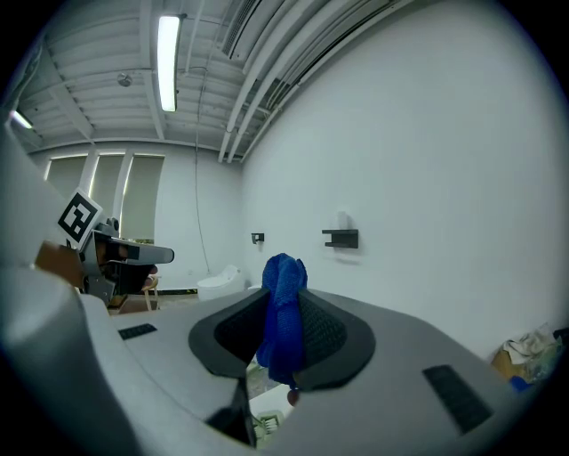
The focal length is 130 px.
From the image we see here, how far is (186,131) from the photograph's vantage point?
173.1cm

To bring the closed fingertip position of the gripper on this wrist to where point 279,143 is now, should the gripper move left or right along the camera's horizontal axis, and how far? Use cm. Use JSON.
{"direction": "left", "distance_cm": 5.5}

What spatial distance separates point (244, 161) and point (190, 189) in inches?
43.44

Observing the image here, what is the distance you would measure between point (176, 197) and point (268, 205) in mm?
1765

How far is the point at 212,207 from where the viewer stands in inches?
88.18

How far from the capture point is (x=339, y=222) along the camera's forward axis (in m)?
0.63

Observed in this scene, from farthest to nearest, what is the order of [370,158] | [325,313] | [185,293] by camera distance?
[185,293], [370,158], [325,313]

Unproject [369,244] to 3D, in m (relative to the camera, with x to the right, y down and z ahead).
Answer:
(0.387, 0.087, 0.561)

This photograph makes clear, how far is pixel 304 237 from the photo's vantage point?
94.9 cm

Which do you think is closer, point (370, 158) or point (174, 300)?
point (370, 158)

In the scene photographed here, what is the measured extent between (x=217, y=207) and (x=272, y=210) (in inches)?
56.59

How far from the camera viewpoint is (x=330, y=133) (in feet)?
2.42

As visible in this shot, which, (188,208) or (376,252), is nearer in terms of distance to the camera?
(376,252)

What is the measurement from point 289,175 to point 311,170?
27.8 centimetres

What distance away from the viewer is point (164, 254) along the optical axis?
18.0 centimetres

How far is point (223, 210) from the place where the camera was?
2331 mm

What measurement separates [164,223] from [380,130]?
2.83m

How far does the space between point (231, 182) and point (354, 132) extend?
2.33m

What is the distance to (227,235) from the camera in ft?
7.69

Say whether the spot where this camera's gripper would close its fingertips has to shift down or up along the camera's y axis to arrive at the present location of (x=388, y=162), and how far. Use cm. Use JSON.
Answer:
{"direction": "up", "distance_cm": 33.0}

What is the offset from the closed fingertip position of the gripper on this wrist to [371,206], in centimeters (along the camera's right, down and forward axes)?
(40.1, -14.3, 45.0)

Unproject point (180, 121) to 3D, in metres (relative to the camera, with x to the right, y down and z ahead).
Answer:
(-1.689, -1.667, 1.498)

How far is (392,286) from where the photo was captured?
45.4 cm

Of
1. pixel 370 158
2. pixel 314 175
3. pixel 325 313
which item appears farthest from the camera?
pixel 314 175

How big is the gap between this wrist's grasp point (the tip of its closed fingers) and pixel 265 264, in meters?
1.47

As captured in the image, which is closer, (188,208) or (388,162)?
(388,162)

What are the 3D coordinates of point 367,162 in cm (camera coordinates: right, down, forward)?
(39.7, -30.6, 55.9)
